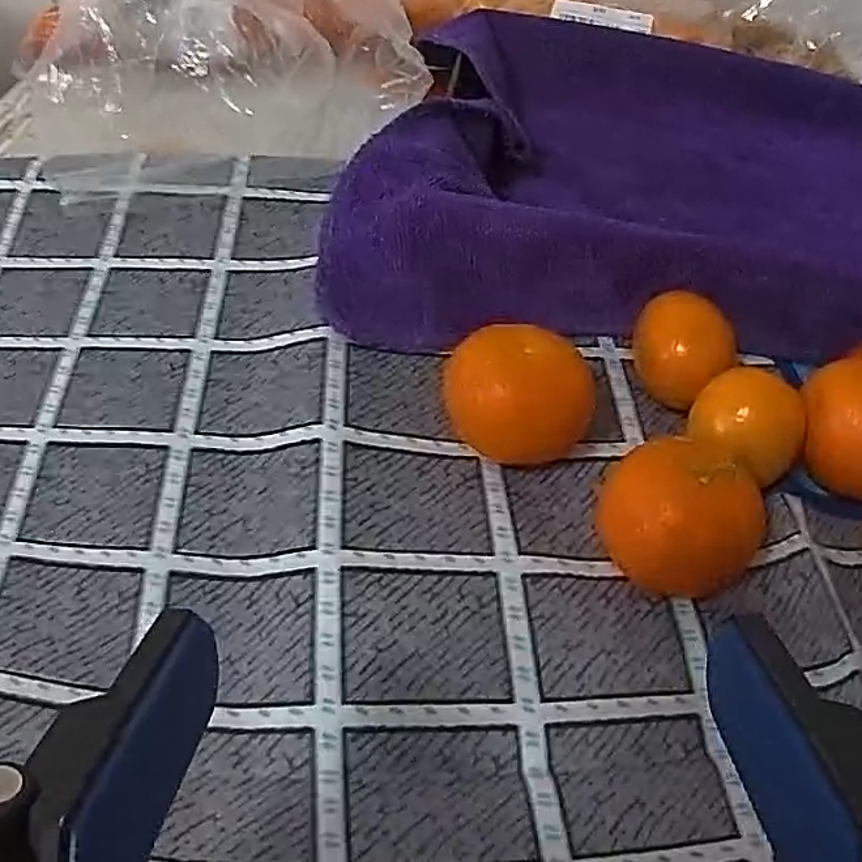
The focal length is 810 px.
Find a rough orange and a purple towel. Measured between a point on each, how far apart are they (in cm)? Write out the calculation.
Rough orange: at (515, 385), depth: about 20.1 cm
Purple towel: at (617, 167), depth: about 33.0 cm
Offset in the image plane: about 11.1 cm
Depth offset = 33.0 - 20.1 = 12.9 cm
Total distance = sqrt(offset in the image plane^2 + depth offset^2) = sqrt(11.1^2 + 12.9^2) = 17.0 cm
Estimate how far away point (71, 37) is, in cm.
29.2
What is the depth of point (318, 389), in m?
0.221
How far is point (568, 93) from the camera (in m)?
0.374
